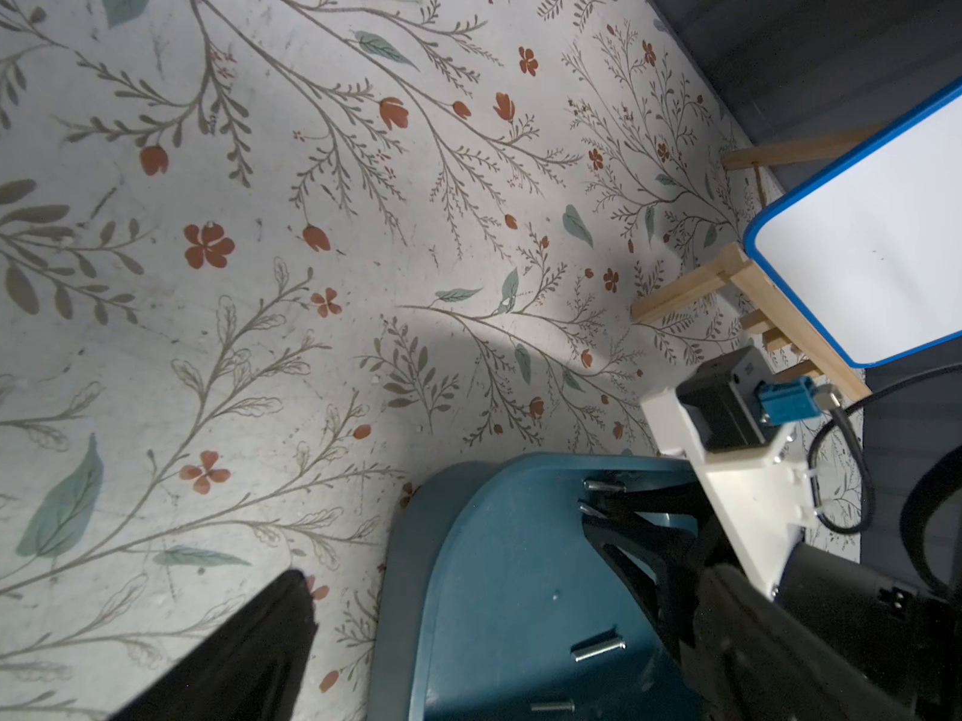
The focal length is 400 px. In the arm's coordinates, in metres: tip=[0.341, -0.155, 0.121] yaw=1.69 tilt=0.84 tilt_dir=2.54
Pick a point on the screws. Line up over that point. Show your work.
Screws: pixel (602, 485)
Spot straight below the gripper: (357, 506)
Error right in the image ≈ 0.154 m
Error up in the image ≈ -0.004 m
Image right, in the arm's axes = (cos(yaw), sin(yaw)) = (cos(1.69), sin(1.69)) = (-0.119, 0.993)
Image up, in the arm's axes = (-sin(yaw), cos(yaw)) = (-0.993, -0.119)
Move = error right × image right + error up × image up = 0.154 × (-0.119, 0.993) + (-0.004) × (-0.993, -0.119) = (-0.014, 0.153) m
Goal = tip + move = (0.341, -0.155) + (-0.014, 0.153) = (0.327, -0.002) m
Length of the move = √((-0.014)² + 0.153²) = 0.154 m
Lined up already (within 0.02 m)? 0.154 ≥ 0.02, so no
